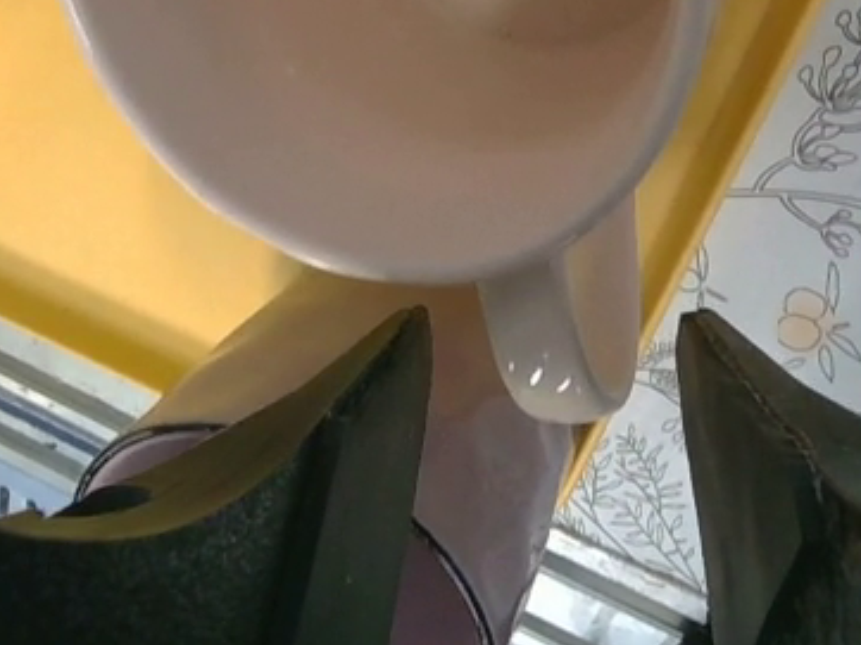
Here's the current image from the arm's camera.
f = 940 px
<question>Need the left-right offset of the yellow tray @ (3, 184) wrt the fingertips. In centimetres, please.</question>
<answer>left: 15.8cm</answer>
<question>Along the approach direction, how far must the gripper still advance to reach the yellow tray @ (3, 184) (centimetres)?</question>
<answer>9.3cm</answer>
